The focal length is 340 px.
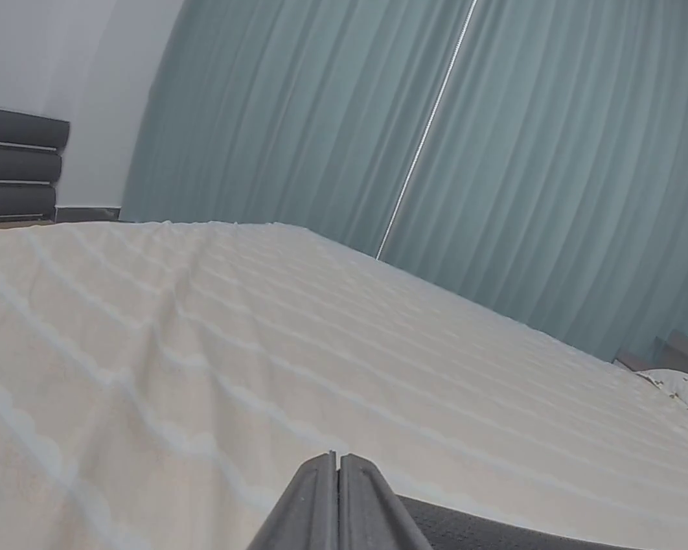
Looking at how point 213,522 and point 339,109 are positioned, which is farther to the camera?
point 339,109

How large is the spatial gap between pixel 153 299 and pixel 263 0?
2082mm

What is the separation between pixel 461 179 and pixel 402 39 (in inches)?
30.49

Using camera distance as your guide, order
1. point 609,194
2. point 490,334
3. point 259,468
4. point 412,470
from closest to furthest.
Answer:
point 259,468, point 412,470, point 490,334, point 609,194

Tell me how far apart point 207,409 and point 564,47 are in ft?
6.545

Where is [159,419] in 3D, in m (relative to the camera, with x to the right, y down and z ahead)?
(-0.127, 0.099, 0.201)

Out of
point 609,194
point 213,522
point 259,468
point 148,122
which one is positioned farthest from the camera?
point 148,122

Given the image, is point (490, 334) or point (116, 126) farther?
point (116, 126)

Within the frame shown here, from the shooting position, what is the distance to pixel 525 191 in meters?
1.430

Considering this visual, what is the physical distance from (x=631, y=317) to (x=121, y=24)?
10.488 ft

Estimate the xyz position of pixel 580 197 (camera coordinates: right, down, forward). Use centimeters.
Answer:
(111.0, -37.0, 136.6)

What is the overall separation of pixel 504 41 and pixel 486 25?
4.77 inches

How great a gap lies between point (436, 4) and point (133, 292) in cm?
189.4

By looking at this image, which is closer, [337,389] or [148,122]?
[337,389]

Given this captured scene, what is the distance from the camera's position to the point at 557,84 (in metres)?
1.320

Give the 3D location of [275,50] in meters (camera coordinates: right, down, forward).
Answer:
(-0.372, -1.235, 1.629)

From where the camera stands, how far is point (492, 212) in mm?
1477

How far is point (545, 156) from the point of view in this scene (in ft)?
4.550

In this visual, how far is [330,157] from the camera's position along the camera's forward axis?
5.367 feet

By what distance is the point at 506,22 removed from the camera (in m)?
1.337

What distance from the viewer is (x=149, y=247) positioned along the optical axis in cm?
49.8

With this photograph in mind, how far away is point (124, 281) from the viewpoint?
14.51 inches

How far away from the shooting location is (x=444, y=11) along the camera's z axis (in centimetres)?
140.4
